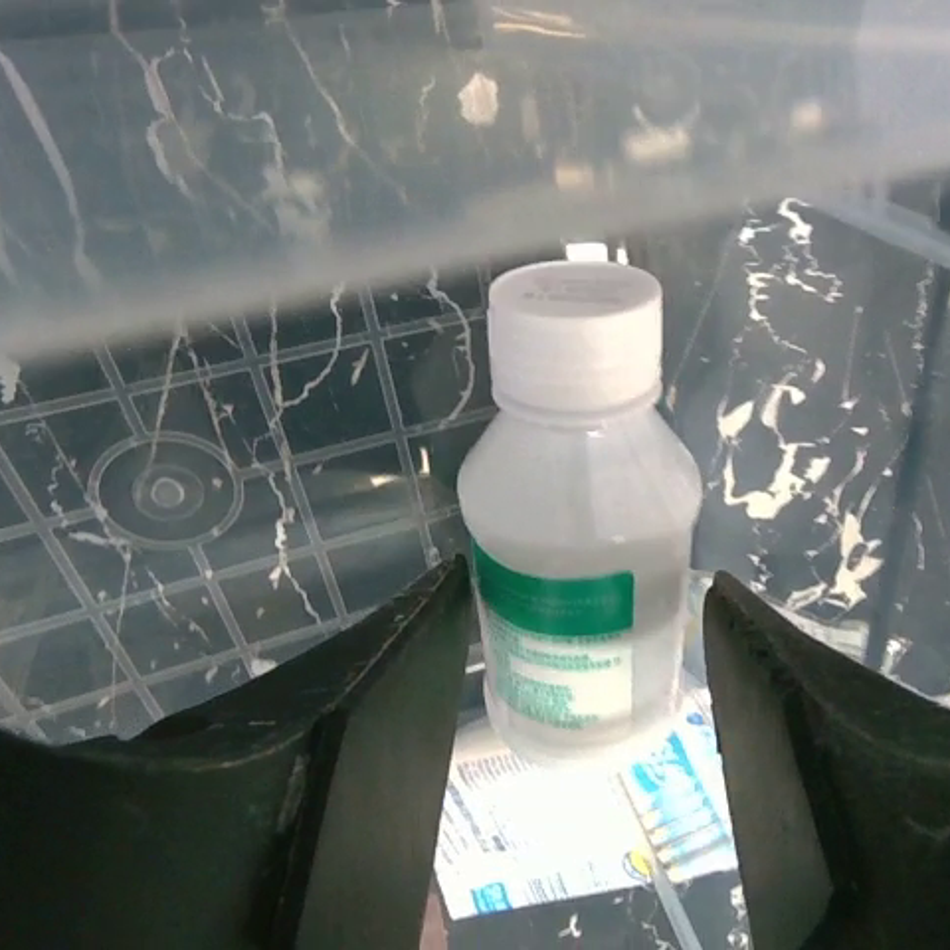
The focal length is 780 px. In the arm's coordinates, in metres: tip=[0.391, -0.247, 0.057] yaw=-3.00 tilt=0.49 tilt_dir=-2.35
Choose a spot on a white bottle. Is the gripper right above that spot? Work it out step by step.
White bottle: at (569, 535)
Spot straight below the gripper: (583, 579)
Gap right in the image ≈ -0.007 m
Gap up in the image ≈ 0.018 m
Image right, in the arm's axes = (cos(yaw), sin(yaw)) = (cos(-3.00), sin(-3.00)) = (-0.990, -0.141)
Image up, in the arm's axes = (-sin(yaw), cos(yaw)) = (0.141, -0.990)
Move = gap right · image right + gap up · image up = -0.007 · (-0.990, -0.141) + 0.018 · (0.141, -0.990) = (0.009, -0.017) m
New position = tip + move = (0.391, -0.247) + (0.009, -0.017) = (0.400, -0.264) m
Length of the move = √(0.009² + (-0.017)²) = 0.019 m
Lined up (within 0.02 m)? 0.019 < 0.02, so yes
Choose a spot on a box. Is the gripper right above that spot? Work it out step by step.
Box: at (272, 198)
Spot straight below the gripper: (583, 579)
Gap right in the image ≈ -0.041 m
Gap up in the image ≈ 0.067 m
Image right, in the arm's axes = (cos(yaw), sin(yaw)) = (cos(-3.00), sin(-3.00)) = (-0.990, -0.141)
Image up, in the arm's axes = (-sin(yaw), cos(yaw)) = (0.141, -0.990)
Move = gap right · image right + gap up · image up = -0.041 · (-0.990, -0.141) + 0.067 · (0.141, -0.990) = (0.050, -0.061) m
New position = tip + move = (0.391, -0.247) + (0.050, -0.061) = (0.441, -0.308) m
Length of the move = √(0.050² + (-0.061)²) = 0.079 m
Lined up (within 0.02 m)? 0.079 ≥ 0.02, so no
